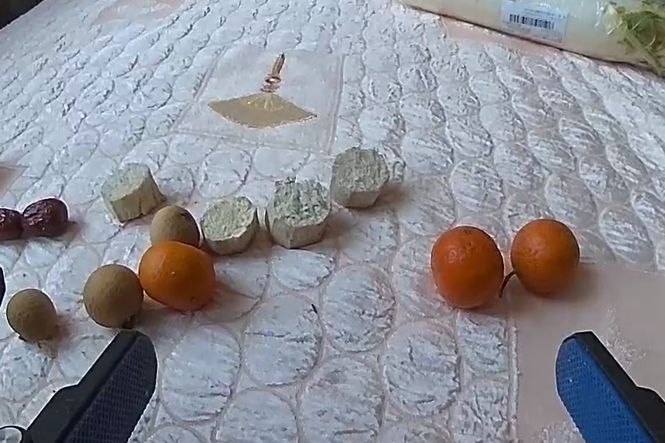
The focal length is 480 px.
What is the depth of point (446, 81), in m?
0.352
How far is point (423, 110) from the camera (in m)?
0.316
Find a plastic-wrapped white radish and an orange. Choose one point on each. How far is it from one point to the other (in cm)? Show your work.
Plastic-wrapped white radish: at (527, 1), depth ≈ 37.6 cm
Orange: at (467, 264), depth ≈ 18.5 cm
Offset in the image plane ≈ 23.1 cm
Depth offset = 37.6 − 18.5 = 19.1 cm
Distance = √(offset in the image plane² + depth offset²) = √(23.1² + 19.1²) = 30.0 cm
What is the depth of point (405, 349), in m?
0.186
